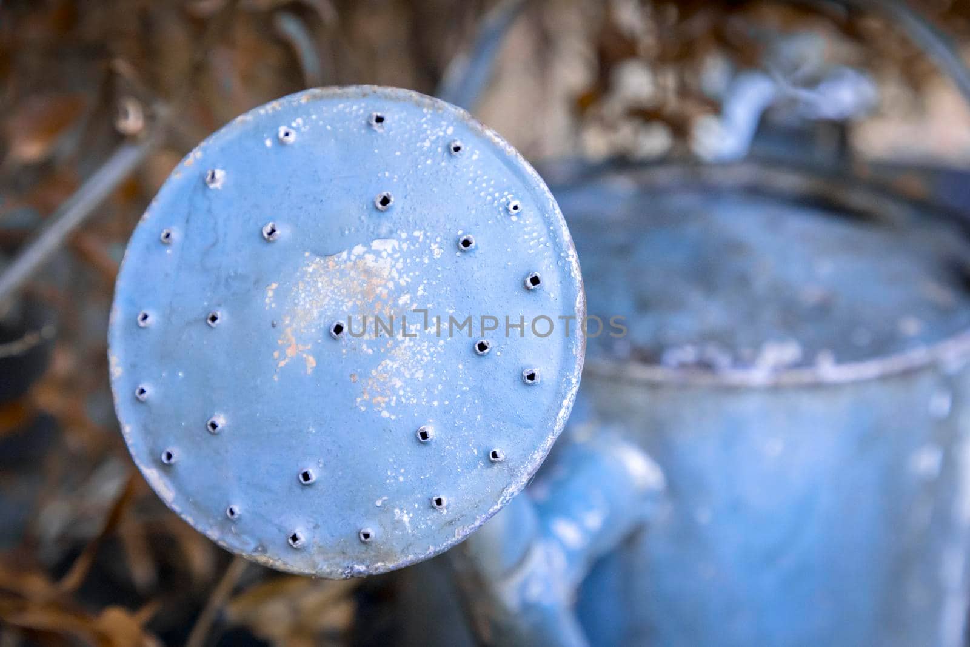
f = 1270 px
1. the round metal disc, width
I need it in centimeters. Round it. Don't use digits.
eleven centimetres
